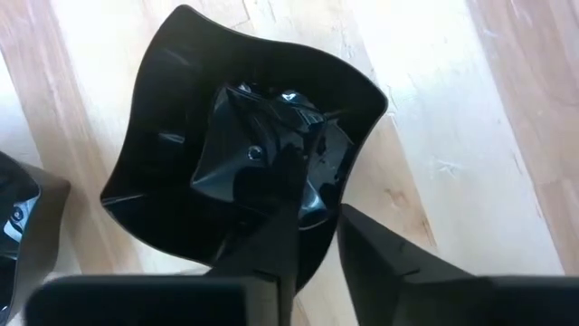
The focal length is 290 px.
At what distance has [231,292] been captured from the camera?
0.035m

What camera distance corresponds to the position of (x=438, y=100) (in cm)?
12.7

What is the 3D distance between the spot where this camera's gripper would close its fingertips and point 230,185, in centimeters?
3.4

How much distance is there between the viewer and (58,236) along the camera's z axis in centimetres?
15.0

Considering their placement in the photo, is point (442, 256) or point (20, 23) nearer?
point (442, 256)

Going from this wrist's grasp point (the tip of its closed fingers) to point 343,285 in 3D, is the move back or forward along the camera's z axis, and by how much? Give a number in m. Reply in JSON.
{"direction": "forward", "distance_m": 0.026}

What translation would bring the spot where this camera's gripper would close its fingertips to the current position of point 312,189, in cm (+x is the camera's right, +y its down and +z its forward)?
(-0.2, -0.9, -0.5)

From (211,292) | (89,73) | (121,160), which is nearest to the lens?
(211,292)

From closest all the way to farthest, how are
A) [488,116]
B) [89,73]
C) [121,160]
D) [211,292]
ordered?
[211,292]
[121,160]
[488,116]
[89,73]

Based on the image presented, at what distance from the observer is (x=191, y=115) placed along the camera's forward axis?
0.110 m

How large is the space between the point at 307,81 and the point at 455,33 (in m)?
0.074

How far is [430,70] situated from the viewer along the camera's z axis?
0.416ft

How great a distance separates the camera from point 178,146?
111mm

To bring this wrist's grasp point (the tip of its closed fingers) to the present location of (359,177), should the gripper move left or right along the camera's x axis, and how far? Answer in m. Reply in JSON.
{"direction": "right", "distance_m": 0.022}

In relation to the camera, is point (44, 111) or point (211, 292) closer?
point (211, 292)

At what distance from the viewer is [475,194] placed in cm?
12.6

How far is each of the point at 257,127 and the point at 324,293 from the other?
8.4 cm

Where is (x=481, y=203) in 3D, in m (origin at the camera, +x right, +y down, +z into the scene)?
(0.084, 0.017, 0.126)

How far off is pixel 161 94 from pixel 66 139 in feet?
0.273

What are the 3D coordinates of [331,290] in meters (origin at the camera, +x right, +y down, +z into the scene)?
(0.020, 0.059, 0.135)

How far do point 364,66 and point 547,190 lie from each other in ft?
0.306

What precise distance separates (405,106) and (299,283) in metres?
0.086

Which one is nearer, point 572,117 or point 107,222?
point 572,117

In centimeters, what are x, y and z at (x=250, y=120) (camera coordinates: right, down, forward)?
(-1.4, -1.5, 10.8)

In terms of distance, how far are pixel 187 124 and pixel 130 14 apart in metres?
0.078

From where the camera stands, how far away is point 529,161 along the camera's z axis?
0.403ft

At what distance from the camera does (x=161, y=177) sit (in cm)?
11.1
